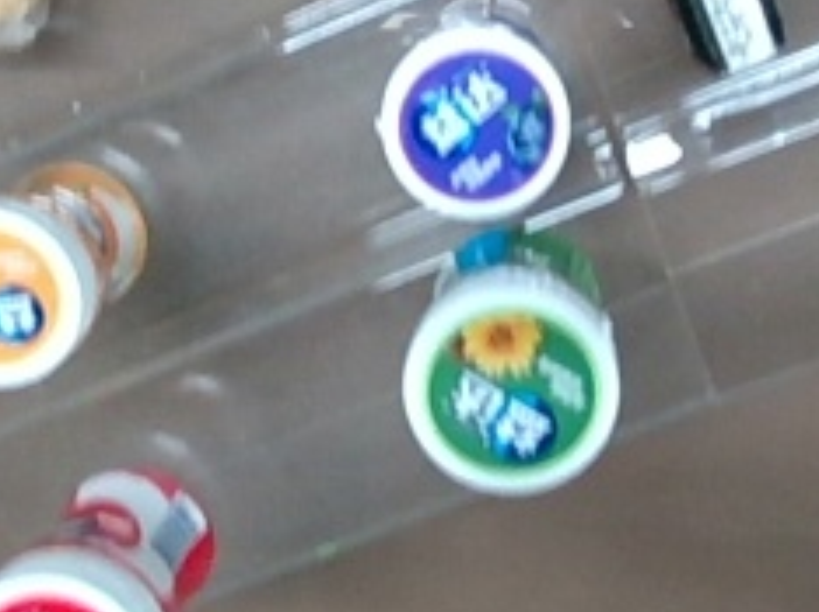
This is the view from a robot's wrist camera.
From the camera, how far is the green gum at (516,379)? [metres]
0.340 metres
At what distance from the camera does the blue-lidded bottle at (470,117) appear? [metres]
0.388 metres
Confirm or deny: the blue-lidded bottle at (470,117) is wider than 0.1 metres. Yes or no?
no
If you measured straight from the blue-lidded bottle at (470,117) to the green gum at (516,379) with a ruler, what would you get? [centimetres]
8.6 centimetres
